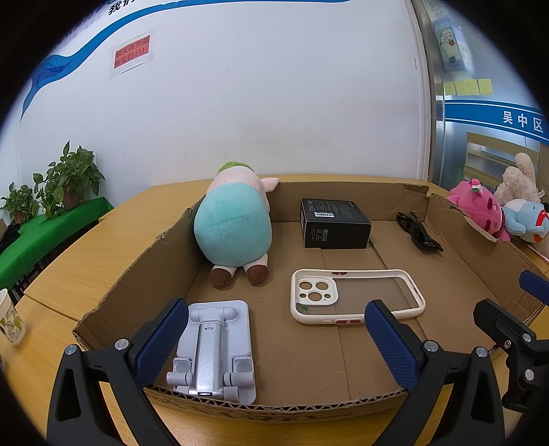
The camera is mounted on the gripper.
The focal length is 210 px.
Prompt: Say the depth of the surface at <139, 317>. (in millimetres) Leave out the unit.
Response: 141

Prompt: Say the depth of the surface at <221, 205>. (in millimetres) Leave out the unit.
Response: 230

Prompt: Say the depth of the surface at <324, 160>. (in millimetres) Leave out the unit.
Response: 832

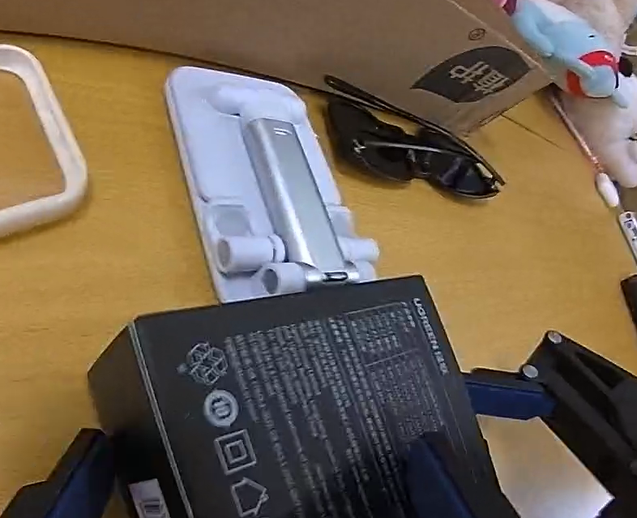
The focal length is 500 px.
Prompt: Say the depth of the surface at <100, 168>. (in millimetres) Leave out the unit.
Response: 154

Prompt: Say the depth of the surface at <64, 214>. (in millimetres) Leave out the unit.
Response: 136

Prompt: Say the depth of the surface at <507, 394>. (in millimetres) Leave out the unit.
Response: 174

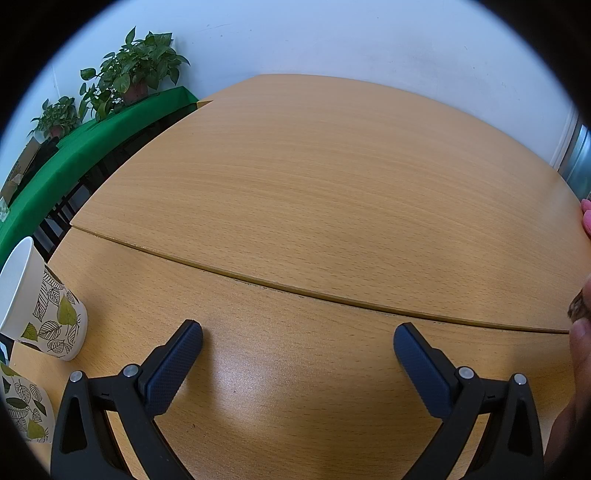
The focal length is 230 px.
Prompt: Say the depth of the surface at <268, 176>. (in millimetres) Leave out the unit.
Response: 202

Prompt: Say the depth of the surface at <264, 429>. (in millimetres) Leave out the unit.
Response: 88

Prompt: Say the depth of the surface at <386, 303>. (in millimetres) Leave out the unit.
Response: 128

